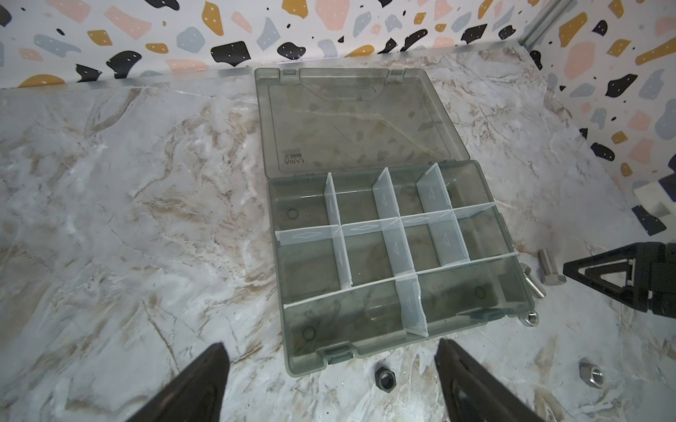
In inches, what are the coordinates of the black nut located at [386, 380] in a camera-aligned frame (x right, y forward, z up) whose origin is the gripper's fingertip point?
2.4, 7.3, -4.8
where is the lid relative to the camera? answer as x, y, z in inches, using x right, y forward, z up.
0.6, 15.2, 6.1
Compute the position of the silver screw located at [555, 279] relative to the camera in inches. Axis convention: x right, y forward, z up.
13.0, 14.0, -3.1
